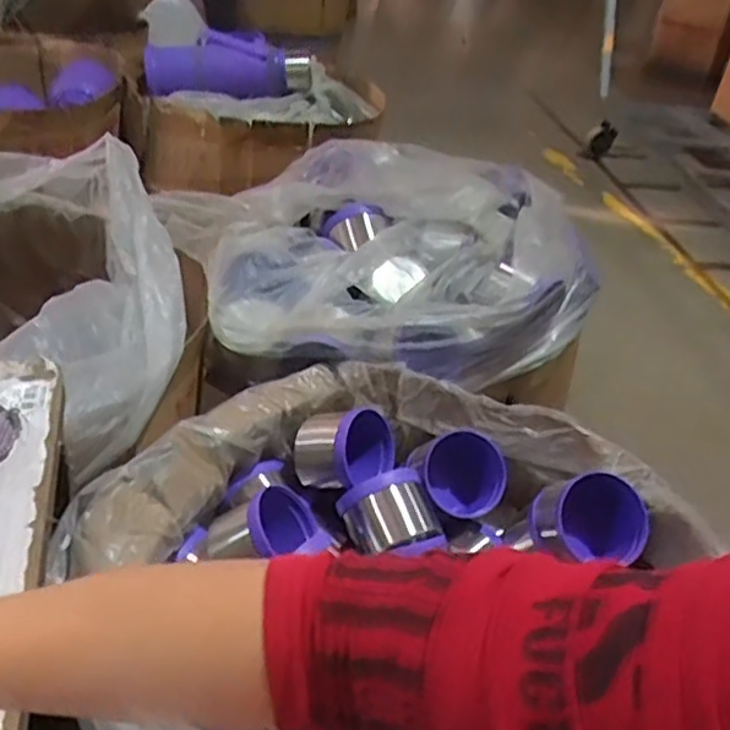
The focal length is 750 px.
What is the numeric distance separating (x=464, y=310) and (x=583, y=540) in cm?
32.8

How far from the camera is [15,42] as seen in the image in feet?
6.509

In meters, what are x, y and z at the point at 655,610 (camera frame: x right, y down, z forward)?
(0.099, 0.084, 0.257)

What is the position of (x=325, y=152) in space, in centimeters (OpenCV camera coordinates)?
(-6.9, -36.9, 130.8)

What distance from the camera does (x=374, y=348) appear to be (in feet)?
3.194

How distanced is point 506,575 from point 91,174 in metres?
1.042

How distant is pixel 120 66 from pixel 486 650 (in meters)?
2.114

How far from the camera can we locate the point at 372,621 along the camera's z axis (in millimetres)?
306

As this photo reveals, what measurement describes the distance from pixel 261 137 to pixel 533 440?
104.5 cm

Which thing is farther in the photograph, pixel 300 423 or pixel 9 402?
pixel 300 423

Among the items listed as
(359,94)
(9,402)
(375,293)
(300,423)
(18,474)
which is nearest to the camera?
(18,474)

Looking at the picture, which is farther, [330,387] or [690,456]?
[690,456]

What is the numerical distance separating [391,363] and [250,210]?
387mm

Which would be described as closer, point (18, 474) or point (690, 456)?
point (18, 474)

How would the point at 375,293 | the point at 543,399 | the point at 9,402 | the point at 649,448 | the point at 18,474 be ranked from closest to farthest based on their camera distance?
the point at 18,474
the point at 9,402
the point at 375,293
the point at 543,399
the point at 649,448

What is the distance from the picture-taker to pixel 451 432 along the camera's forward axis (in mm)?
942

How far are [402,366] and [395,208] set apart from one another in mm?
289

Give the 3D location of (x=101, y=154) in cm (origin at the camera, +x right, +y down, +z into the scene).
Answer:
(-38.2, -30.4, 109.2)

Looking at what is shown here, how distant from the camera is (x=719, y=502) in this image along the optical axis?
5.502 ft

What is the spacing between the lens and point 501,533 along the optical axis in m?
0.964

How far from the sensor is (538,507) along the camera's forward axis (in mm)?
913

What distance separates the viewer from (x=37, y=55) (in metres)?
2.052

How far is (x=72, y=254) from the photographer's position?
4.036 feet
